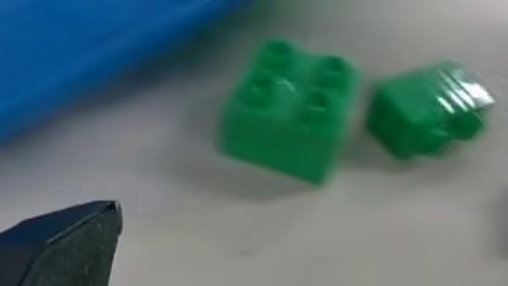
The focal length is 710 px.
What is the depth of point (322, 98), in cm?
18.4
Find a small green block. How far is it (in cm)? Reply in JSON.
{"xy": [286, 112], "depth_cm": 18.0}
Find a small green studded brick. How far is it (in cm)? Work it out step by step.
Position in the image: (425, 111)
Edge pixels: (370, 131), (488, 91)
Apparent size = √((488 - 370)² + (131 - 91)²) = 125 px
Physical size ≈ 3.6 cm
Distance = focal length × physical size / apparent size = 710 × 3.6 / 125 = 20.4 cm
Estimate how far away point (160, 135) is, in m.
0.193
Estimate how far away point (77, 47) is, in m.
0.160
